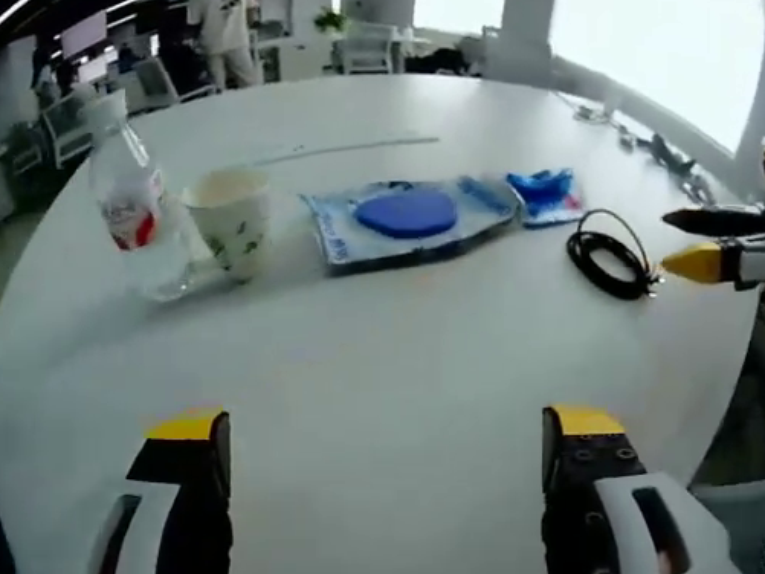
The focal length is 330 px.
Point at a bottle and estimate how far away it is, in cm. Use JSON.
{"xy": [139, 212], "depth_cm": 18.0}
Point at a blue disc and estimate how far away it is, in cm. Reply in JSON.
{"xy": [417, 212], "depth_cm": 32.4}
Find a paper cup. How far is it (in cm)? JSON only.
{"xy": [228, 205], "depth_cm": 20.8}
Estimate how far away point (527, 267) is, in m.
0.295
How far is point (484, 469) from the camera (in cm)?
16.5
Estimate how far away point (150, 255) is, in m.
0.205
